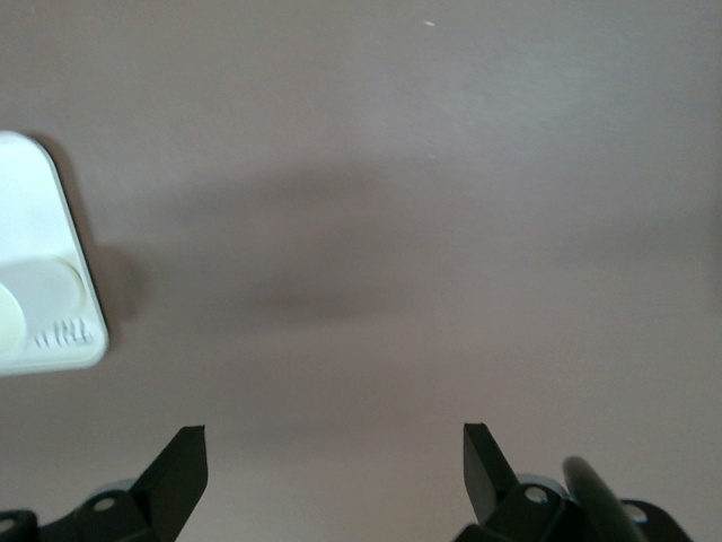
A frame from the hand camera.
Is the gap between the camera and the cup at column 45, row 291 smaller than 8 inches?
No
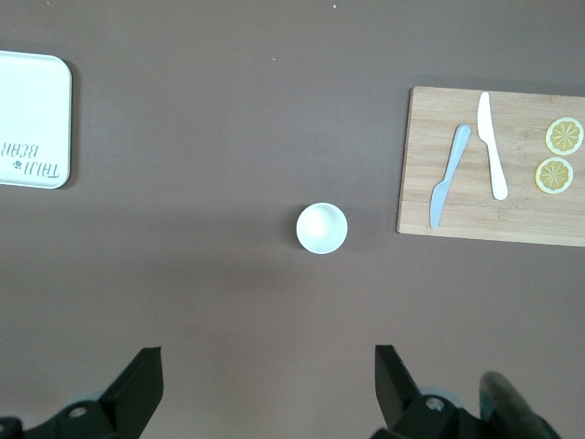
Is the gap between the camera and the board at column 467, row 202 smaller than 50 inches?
Yes
